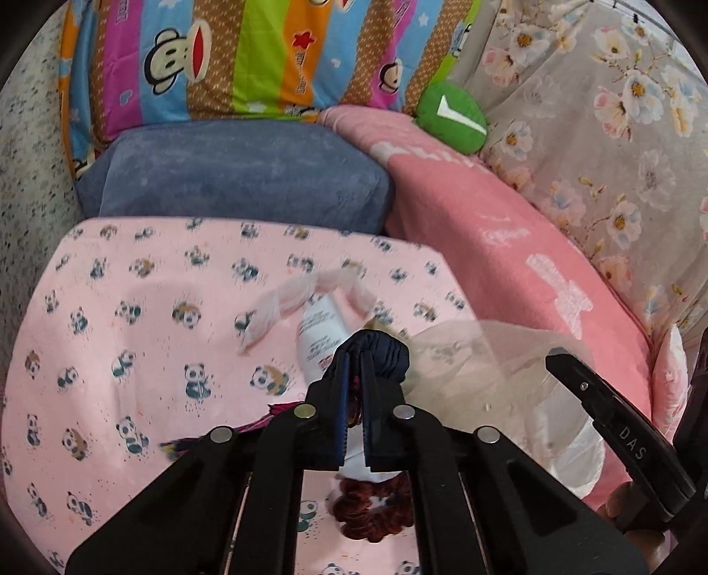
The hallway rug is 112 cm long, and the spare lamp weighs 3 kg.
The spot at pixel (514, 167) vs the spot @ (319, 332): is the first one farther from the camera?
Yes.
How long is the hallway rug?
112 cm
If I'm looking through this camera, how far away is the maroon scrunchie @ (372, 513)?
Approximately 0.171 m.
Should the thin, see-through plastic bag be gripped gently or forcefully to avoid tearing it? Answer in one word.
Gently
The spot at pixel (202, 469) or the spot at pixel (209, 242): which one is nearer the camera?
The spot at pixel (202, 469).
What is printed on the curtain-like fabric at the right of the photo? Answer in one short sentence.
It is printed with large flowers.
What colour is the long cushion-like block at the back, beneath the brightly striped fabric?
Greyish blue
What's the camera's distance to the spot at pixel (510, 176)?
Approximately 1.007 m.
